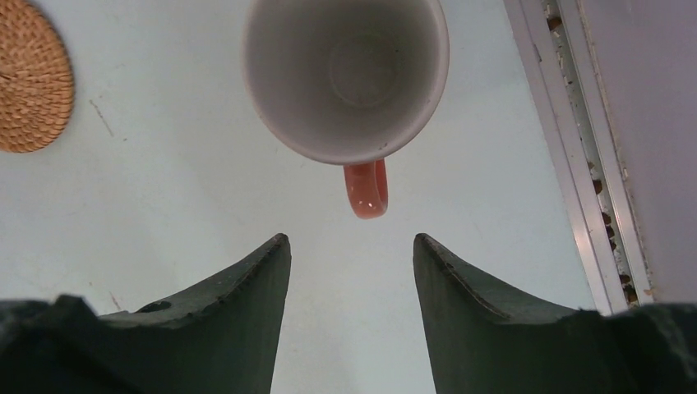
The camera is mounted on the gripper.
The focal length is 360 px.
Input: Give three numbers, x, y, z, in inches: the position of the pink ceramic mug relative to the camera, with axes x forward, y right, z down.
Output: (7.8, -0.1, -3.1)
